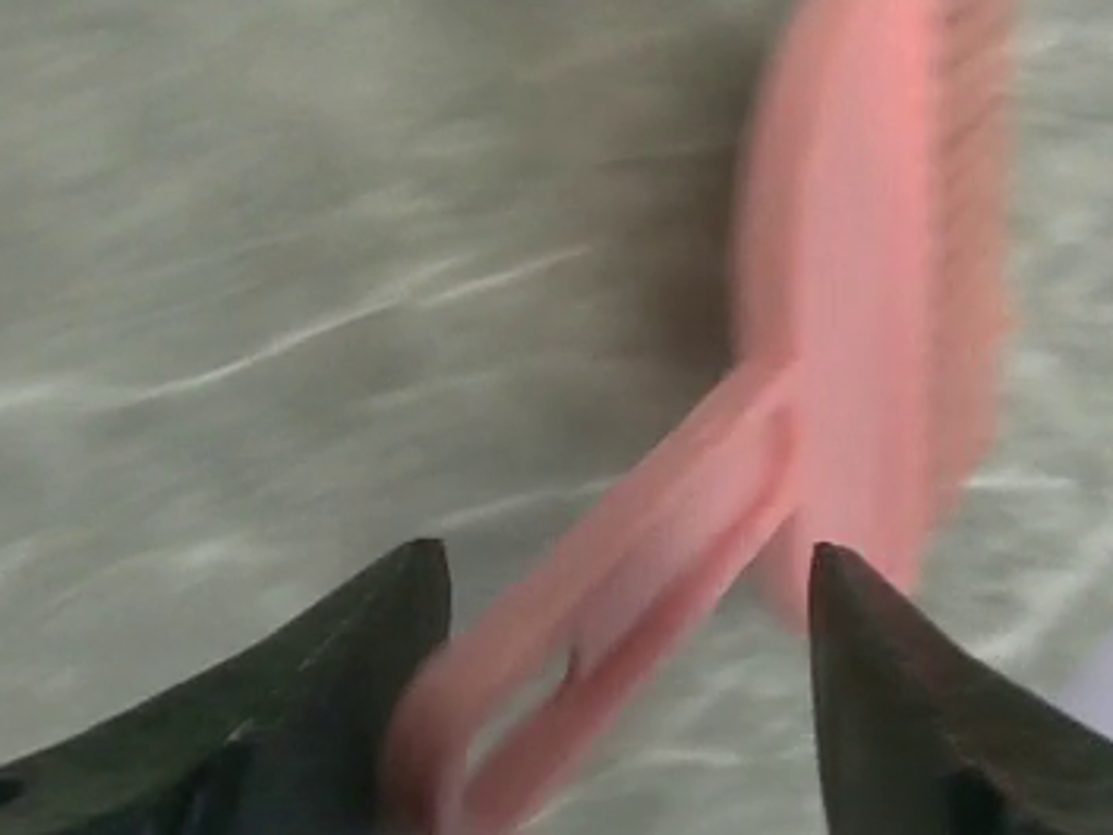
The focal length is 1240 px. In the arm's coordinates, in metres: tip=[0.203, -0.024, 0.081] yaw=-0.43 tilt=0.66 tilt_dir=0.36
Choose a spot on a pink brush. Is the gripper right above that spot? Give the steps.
Pink brush: pixel (919, 115)
Going straight down, the gripper lands at: (422, 368)
Gap right in the image ≈ 0.090 m
Gap up in the image ≈ 0.037 m
Image right, in the arm's axes = (cos(yaw), sin(yaw)) = (cos(-0.43), sin(-0.43)) = (0.909, -0.417)
Image up, in the arm's axes = (-sin(yaw), cos(yaw)) = (0.417, 0.909)
Move = gap right × image right + gap up × image up = 0.090 × (0.909, -0.417) + 0.037 × (0.417, 0.909) = (0.097, -0.004) m
Target = tip + move = (0.203, -0.024) + (0.097, -0.004) = (0.300, -0.028) m
Length of the move = √(0.097² + (-0.004)²) = 0.097 m
Lined up (within 0.02 m)? 0.097 ≥ 0.02, so no
